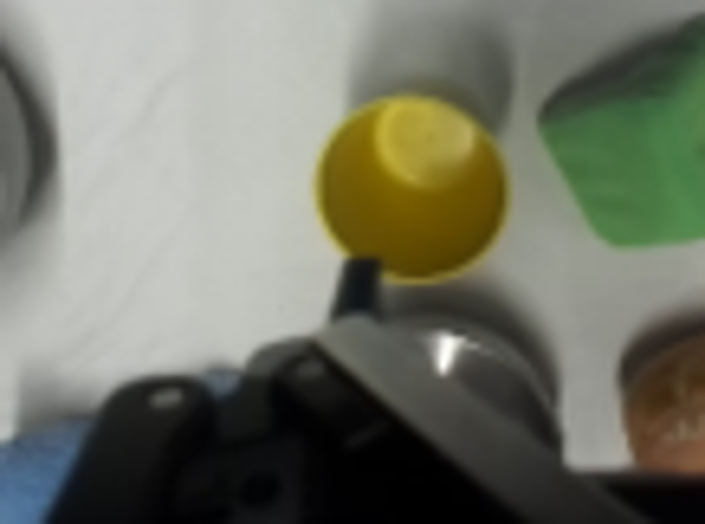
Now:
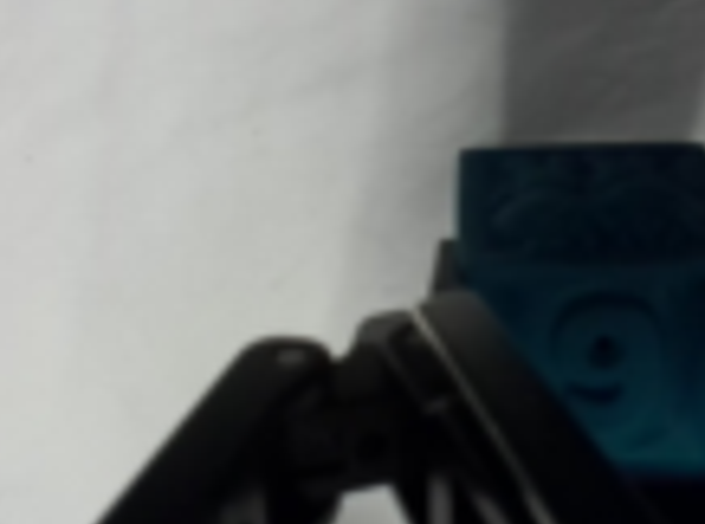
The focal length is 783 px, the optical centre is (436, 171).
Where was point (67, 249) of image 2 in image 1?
out of view
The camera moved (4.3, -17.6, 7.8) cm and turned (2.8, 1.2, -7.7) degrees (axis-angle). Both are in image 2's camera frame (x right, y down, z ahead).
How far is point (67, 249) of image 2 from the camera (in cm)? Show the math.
Same point in image 1: out of view, so can't triangulate
Depth by eye ≈ 28.2 cm
